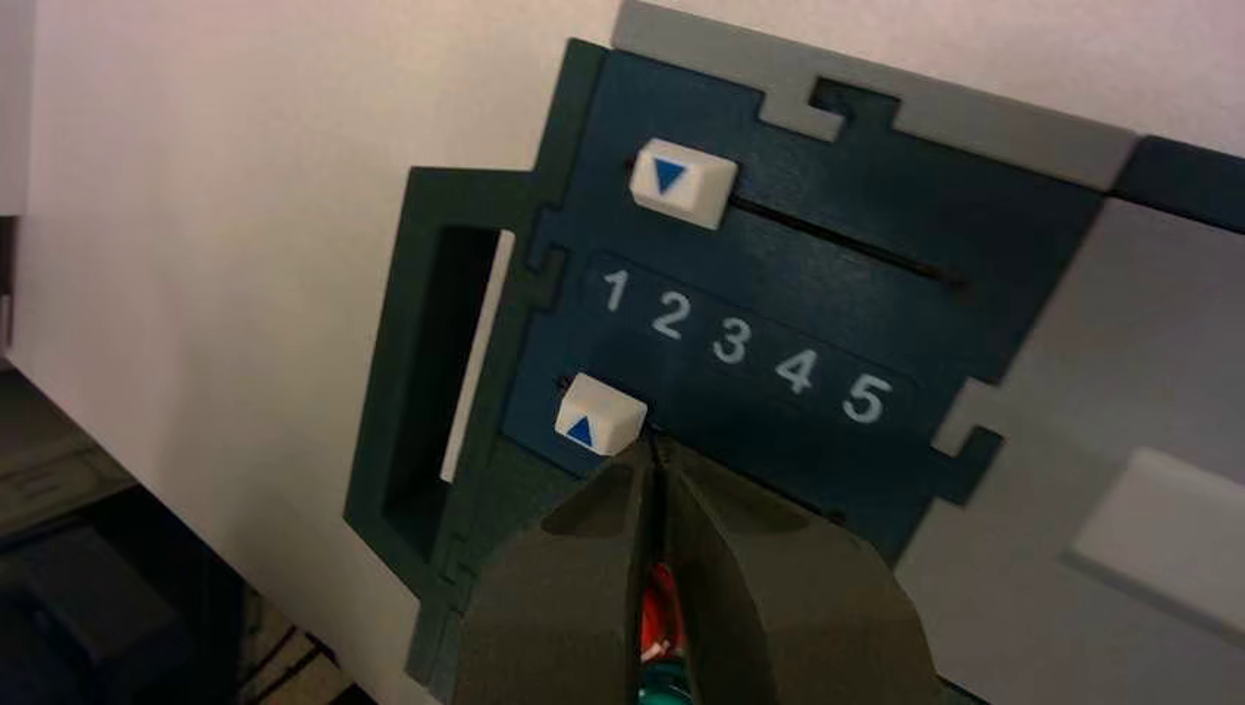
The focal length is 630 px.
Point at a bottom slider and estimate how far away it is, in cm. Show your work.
Pixel: (604, 413)
Edge pixels: (560, 398), (638, 437)
Apparent size = sqrt((638 - 560)^2 + (437 - 398)^2) = 87 px
True size ≈ 2.0 cm
Distance from the camera = focal length * true size / apparent size = 630 * 2.0 / 87 = 14.5 cm
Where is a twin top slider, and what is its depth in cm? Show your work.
Pixel: (681, 184)
Edge pixels: (634, 167), (727, 197)
Apparent size = sqrt((727 - 634)^2 + (197 - 167)^2) = 98 px
True size ≈ 1.9 cm
Distance from the camera = focal length * true size / apparent size = 630 * 1.9 / 98 = 12.2 cm
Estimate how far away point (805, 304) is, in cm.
12.8
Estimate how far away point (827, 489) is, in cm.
13.4
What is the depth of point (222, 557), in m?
0.385
